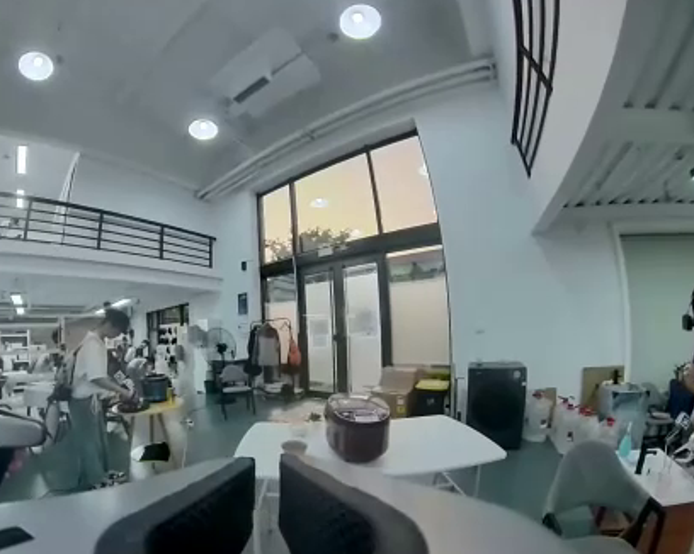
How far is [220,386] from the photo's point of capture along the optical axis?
3482 mm

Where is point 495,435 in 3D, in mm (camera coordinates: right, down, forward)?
(1651, 1530, 2333)

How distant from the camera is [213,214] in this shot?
581.7 centimetres

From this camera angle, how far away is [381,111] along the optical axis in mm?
4297

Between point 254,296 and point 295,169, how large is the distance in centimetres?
271.4

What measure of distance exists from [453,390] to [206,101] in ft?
20.11

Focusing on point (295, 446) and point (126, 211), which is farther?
point (126, 211)

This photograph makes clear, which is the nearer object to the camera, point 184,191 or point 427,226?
point 427,226

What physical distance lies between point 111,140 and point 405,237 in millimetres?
5596

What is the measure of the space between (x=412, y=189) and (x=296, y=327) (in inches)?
123.60

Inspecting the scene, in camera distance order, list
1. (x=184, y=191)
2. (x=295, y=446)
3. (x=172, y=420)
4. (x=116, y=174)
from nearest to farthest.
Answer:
1. (x=295, y=446)
2. (x=172, y=420)
3. (x=116, y=174)
4. (x=184, y=191)

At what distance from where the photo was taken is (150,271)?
394.3 cm

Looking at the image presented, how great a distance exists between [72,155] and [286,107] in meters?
4.35

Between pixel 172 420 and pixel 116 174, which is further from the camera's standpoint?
pixel 116 174

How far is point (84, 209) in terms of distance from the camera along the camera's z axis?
9.885ft

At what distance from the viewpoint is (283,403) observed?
4014mm

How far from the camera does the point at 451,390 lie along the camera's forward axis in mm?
3277

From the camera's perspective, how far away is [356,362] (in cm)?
424.8

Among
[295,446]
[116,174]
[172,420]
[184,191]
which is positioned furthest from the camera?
[184,191]

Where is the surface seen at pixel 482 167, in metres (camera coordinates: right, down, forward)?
(1.941, -1.562, 3.635)

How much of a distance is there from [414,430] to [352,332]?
313.7 cm

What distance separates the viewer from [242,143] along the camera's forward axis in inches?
193.21

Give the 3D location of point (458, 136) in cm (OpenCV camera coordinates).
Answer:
(172.9, -210.5, 383.3)
